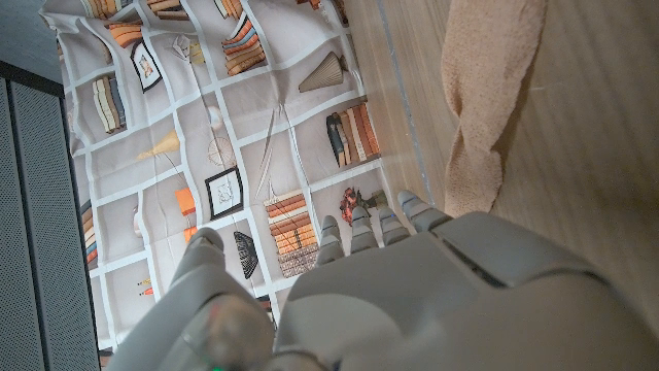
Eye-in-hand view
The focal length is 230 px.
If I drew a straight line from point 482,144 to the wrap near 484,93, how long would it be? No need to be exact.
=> 26 millimeters.
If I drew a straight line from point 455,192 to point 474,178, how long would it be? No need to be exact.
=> 24 millimeters.
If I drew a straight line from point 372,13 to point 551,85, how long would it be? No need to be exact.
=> 326 millimeters.
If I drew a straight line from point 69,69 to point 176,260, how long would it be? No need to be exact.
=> 645 millimeters.
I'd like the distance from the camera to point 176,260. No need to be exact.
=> 607 millimeters.
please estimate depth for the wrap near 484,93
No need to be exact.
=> 130 millimeters.
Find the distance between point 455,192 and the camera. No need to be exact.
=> 198 millimeters.
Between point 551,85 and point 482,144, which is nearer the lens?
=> Point 551,85.
